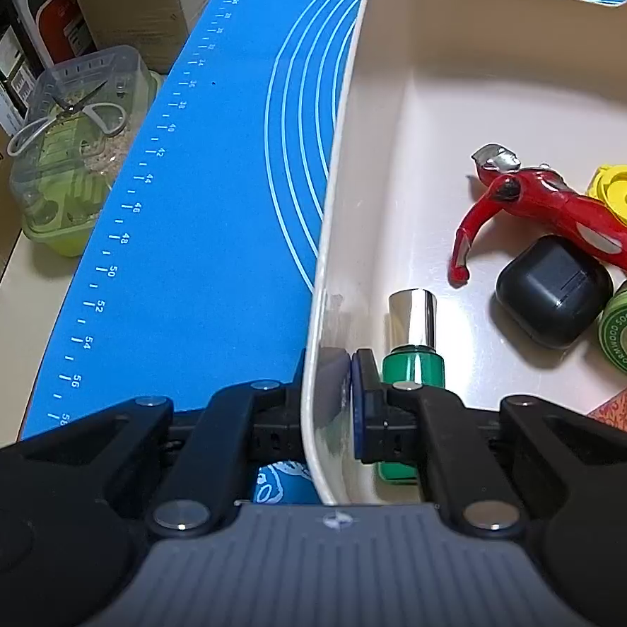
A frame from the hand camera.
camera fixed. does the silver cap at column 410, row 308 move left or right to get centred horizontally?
Left
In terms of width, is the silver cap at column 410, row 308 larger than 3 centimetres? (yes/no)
No
